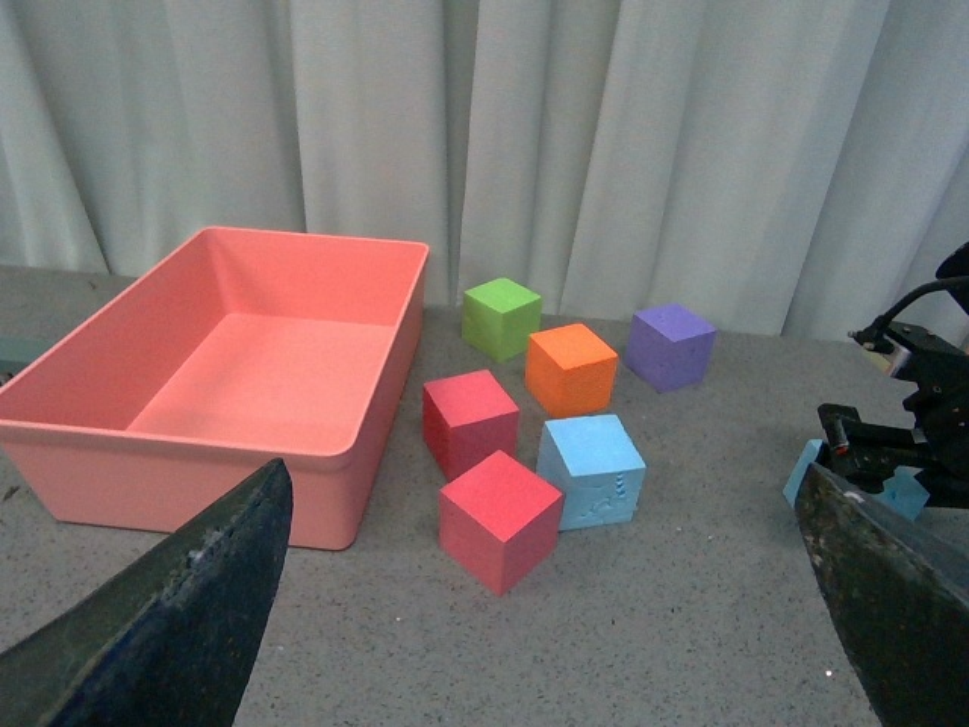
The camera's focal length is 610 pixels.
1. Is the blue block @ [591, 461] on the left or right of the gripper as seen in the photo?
right
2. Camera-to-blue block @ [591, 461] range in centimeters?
around 43.1 cm
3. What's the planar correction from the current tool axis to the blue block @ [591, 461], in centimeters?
6.8 cm right; 20.1 cm down
